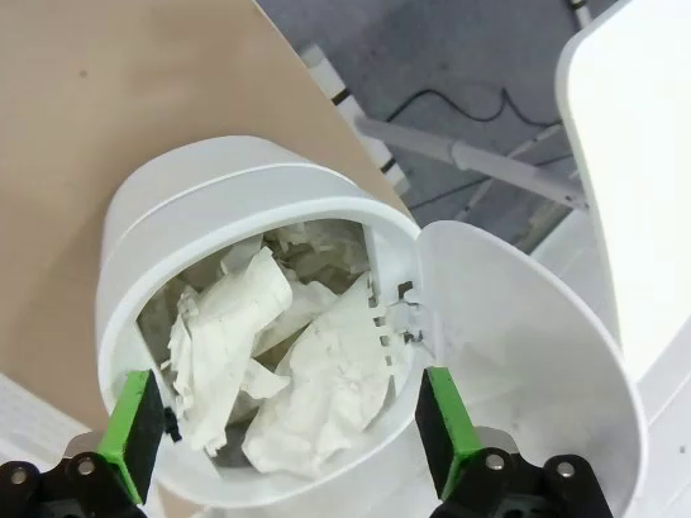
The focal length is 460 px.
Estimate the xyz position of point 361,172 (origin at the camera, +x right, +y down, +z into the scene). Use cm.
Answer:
(1.0, -5.6, 29.5)

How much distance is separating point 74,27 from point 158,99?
0.065 m

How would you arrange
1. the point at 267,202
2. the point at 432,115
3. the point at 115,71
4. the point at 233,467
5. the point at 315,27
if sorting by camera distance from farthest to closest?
1. the point at 432,115
2. the point at 315,27
3. the point at 115,71
4. the point at 233,467
5. the point at 267,202

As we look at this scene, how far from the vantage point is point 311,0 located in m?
1.043

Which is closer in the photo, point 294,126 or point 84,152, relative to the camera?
point 84,152

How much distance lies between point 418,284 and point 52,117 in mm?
206

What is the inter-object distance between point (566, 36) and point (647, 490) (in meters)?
1.472

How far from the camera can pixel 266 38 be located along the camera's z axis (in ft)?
0.776

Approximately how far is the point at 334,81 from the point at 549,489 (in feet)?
3.801

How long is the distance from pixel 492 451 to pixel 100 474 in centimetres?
8.8

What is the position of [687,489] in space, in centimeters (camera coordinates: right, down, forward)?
(89.1, 58.2, 84.1)

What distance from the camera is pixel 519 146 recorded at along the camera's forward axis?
1.491 m

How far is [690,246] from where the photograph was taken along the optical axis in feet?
1.841

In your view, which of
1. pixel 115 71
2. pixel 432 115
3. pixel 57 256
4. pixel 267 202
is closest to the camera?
pixel 267 202

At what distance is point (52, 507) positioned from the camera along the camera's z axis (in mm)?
75

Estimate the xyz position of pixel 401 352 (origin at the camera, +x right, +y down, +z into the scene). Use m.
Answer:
(0.022, 0.037, 0.179)

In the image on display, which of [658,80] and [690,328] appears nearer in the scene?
[658,80]

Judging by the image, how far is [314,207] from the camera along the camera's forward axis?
140 mm

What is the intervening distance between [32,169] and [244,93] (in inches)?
5.06

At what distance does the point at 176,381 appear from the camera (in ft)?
0.483

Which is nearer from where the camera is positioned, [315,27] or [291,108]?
[291,108]

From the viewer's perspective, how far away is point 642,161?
0.426m

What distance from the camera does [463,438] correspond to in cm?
10.2
